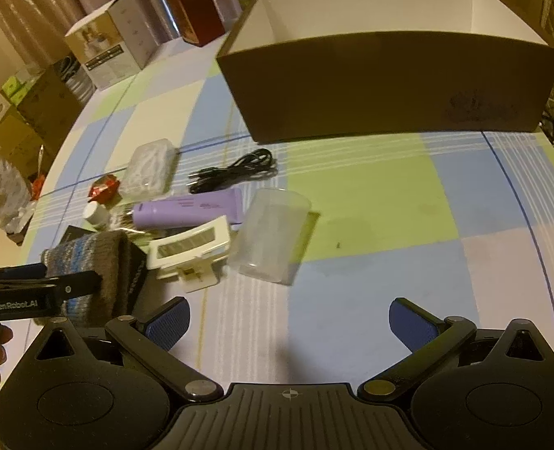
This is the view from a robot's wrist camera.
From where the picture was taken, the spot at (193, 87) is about 46.6 cm away.
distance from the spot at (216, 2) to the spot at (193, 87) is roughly 110.8 cm
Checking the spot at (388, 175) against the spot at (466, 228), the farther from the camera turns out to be the spot at (388, 175).
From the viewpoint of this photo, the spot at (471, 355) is 7.2 cm away.
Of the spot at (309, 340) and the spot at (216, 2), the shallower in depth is the spot at (309, 340).
